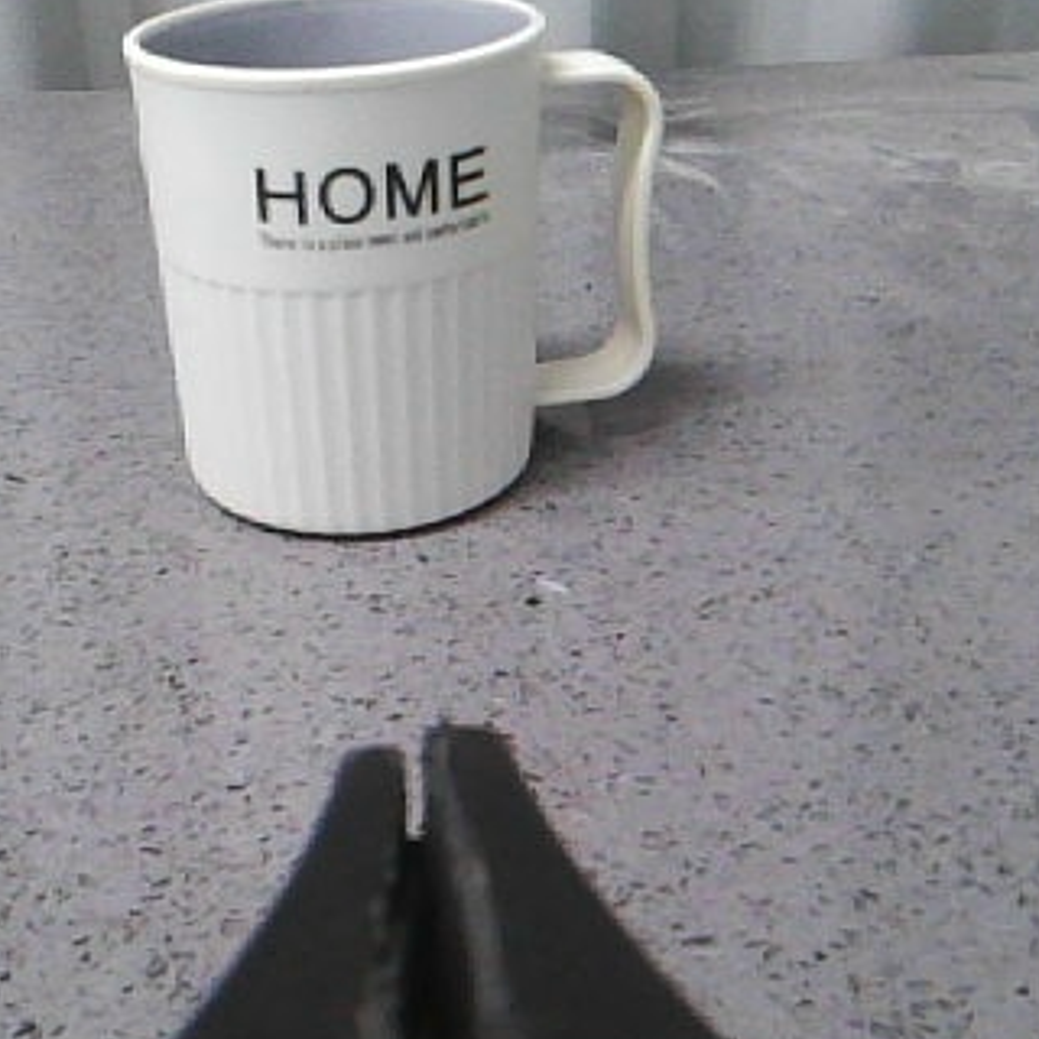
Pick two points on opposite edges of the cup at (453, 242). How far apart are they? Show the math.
Physical span ≈ 10.2 cm
Edge pixels: (164, 287), (648, 213)
Span in the image = √((648 - 164)² + (287 - 213)²) = 490 px
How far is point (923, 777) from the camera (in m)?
0.244
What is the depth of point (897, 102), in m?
0.601
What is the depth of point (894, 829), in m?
0.233
